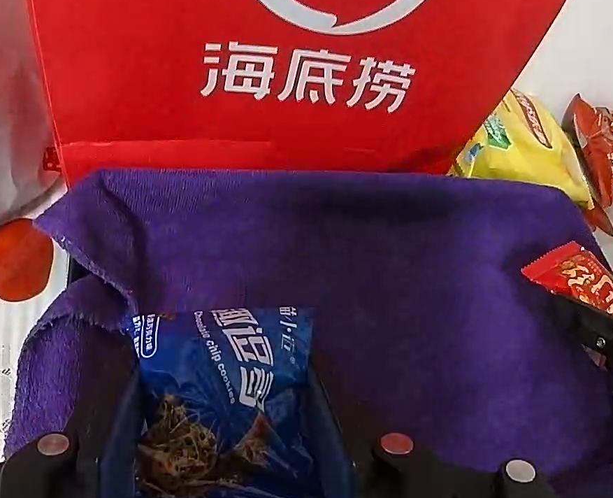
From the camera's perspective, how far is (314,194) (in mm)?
219

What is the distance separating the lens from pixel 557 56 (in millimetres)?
343

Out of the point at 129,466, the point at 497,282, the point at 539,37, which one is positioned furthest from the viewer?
the point at 497,282

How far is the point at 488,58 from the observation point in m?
0.180

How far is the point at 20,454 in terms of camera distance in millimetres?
61

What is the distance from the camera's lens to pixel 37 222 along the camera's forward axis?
158mm

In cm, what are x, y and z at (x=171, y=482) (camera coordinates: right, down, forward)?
(-3.1, 5.8, 9.2)

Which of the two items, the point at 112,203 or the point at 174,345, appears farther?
the point at 112,203

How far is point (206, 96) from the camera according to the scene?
16.9 cm

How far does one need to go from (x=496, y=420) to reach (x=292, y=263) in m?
0.137

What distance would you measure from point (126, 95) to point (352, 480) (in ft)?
0.518

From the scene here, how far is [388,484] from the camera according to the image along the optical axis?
7.2 cm

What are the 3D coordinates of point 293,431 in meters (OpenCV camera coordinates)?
(-0.002, 0.045, 0.101)

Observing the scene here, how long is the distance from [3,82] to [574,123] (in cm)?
52.8

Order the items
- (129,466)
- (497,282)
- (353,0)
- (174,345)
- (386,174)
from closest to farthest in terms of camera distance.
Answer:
1. (129,466)
2. (174,345)
3. (353,0)
4. (386,174)
5. (497,282)

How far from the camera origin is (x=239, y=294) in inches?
7.83

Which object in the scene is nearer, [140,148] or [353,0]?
[353,0]

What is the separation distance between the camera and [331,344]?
0.651ft

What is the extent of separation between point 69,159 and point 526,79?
40.0 centimetres

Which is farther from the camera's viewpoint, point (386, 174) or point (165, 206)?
point (386, 174)

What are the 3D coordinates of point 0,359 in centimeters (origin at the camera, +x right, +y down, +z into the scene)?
(-13.3, 5.0, 15.0)

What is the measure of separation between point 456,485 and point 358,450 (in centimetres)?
2.2

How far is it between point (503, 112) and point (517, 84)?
0.327 feet
